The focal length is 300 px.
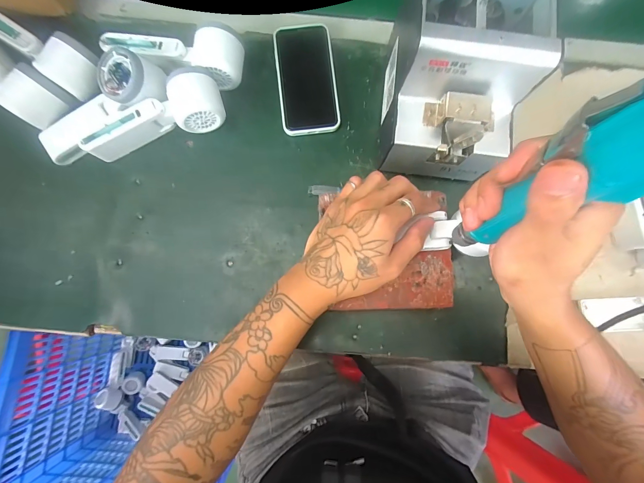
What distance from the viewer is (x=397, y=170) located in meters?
0.38

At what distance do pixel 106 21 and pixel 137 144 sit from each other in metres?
0.17

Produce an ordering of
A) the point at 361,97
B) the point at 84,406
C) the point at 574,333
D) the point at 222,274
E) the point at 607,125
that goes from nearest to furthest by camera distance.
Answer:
the point at 607,125
the point at 574,333
the point at 222,274
the point at 361,97
the point at 84,406

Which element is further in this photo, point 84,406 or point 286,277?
point 84,406

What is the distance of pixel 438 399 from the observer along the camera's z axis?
48.5 centimetres

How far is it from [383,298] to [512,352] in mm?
171

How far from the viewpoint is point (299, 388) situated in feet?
1.66

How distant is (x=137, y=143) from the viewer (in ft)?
1.22

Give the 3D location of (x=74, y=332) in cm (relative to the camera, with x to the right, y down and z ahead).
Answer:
(-28.5, 10.5, 35.0)

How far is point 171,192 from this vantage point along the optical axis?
38.1 centimetres

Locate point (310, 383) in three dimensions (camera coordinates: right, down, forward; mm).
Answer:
(-19, 241, 517)

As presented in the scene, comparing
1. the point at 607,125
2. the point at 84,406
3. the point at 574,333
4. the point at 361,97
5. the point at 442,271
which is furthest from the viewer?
the point at 84,406

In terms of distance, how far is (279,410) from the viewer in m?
0.48

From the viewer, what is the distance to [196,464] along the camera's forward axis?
0.839 ft

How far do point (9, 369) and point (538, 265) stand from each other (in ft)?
3.12

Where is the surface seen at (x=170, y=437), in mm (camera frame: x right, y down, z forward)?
(-127, 165, 256)

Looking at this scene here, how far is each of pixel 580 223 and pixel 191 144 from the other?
402 mm

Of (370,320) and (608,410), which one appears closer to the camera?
(608,410)

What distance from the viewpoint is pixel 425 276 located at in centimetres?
33.3

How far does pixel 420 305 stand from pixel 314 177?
199 millimetres

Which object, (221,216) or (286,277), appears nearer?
(286,277)

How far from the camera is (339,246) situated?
0.28 metres

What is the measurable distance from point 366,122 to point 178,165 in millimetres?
251
